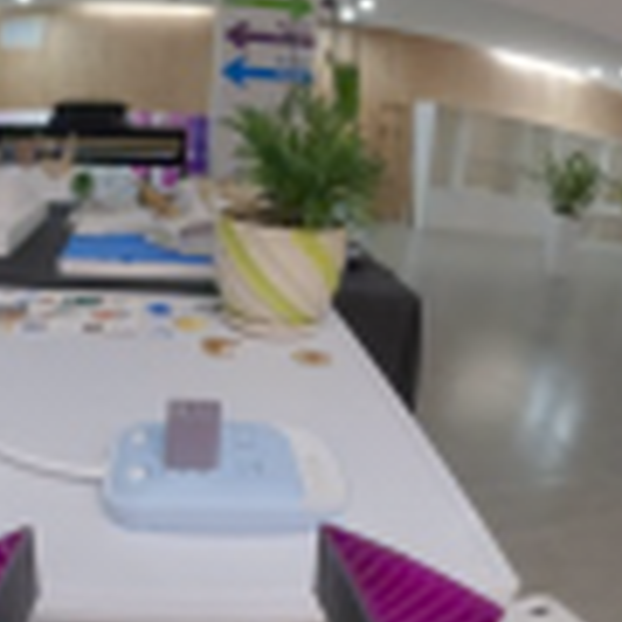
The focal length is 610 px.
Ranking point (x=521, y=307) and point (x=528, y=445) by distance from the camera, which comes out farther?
Between point (x=521, y=307) and point (x=528, y=445), the greater distance from the camera belongs to point (x=521, y=307).

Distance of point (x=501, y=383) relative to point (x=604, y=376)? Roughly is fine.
Taking depth into account, point (x=604, y=376) and point (x=501, y=383) are 0.7 m apart.

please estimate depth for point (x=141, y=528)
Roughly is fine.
The z-distance from the camera to point (x=141, y=528) is 0.4 m.

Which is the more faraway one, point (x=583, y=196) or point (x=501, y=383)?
Comparing how far point (x=583, y=196) and point (x=501, y=383) are from the camera, the farther is point (x=583, y=196).

